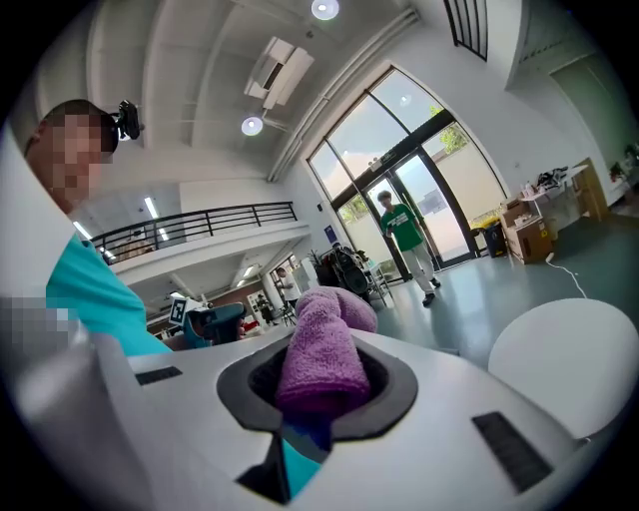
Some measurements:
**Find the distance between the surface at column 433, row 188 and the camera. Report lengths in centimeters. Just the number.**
247.6

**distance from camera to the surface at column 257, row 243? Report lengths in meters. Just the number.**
3.436

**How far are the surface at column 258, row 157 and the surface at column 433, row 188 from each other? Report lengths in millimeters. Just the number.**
5301

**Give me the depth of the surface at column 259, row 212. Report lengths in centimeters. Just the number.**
407.4

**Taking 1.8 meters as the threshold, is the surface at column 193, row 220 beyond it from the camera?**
Yep

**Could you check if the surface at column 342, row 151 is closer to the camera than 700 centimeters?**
Yep

